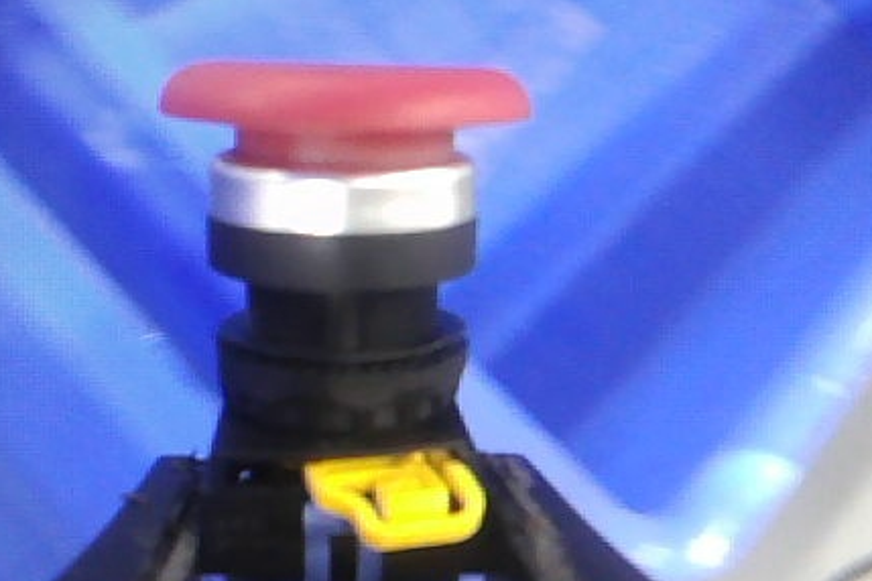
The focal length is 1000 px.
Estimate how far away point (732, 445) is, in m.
0.238
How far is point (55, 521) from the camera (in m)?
0.340
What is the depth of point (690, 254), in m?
0.480
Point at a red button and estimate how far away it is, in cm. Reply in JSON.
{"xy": [344, 96], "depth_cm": 9.5}
